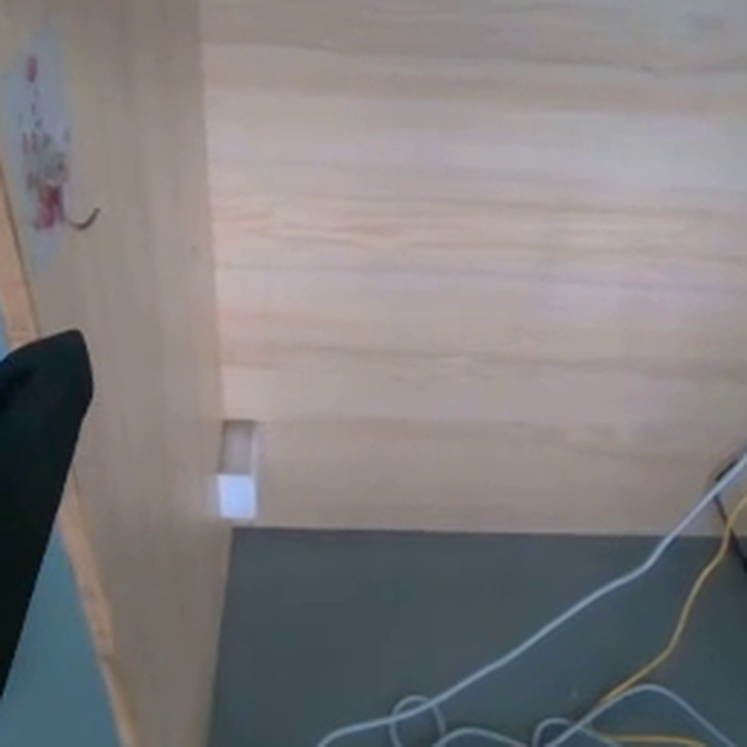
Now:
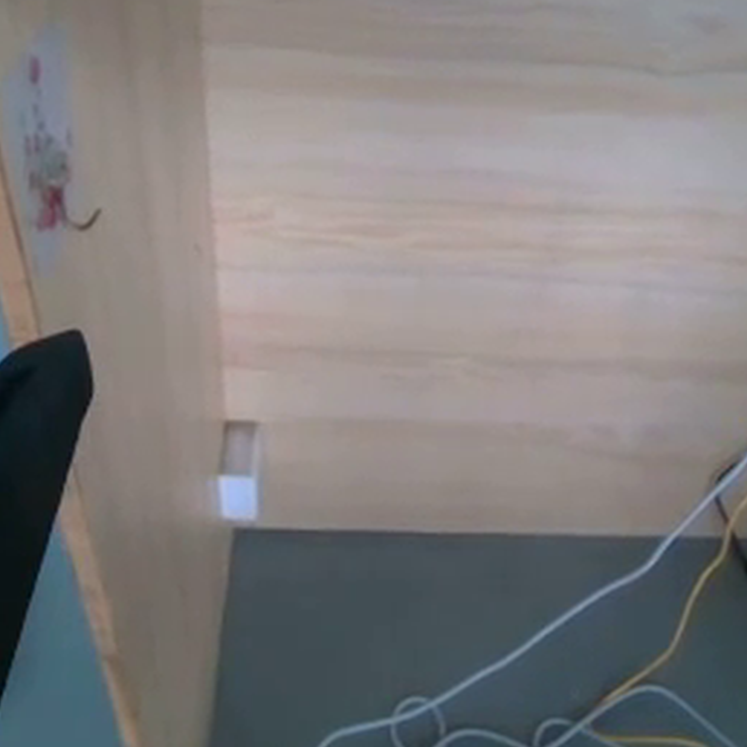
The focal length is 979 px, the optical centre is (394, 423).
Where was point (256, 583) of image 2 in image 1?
[255, 582]
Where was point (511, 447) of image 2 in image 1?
[510, 446]
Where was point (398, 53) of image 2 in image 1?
[397, 52]
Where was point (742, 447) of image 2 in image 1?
[741, 446]
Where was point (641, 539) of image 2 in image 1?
[640, 539]
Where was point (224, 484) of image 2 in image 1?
[223, 484]
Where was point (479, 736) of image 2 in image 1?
[478, 735]
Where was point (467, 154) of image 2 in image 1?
[466, 153]
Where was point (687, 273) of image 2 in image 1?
[686, 272]
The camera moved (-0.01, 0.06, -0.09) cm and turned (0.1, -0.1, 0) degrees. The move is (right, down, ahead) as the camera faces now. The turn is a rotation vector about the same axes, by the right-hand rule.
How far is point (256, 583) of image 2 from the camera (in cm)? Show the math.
In image 1: (255, 582)
Lens distortion: small
Without the rotation = (255, 582) rotated by (-0.1, 0.1, 0) degrees = (257, 584)
Disparity in x = 257 − 256 = 1 px, too small to triangulate
Depth ≈ 115.6 cm
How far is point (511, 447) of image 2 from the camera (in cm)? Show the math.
In image 1: (510, 446)
Lens distortion: small
Without the rotation = (510, 446) rotated by (-0.1, 0.1, 0) degrees = (512, 448)
Disparity in x = 512 − 511 = 1 px, too small to triangulate
Depth ≈ 111.9 cm
